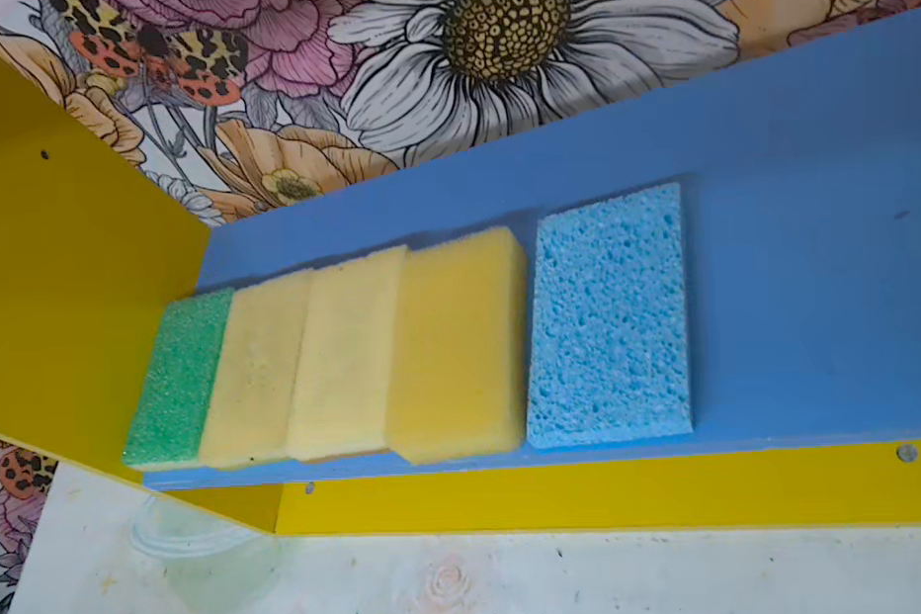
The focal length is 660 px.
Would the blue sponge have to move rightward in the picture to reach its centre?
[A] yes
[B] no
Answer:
B
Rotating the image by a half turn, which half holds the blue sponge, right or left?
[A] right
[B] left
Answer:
B
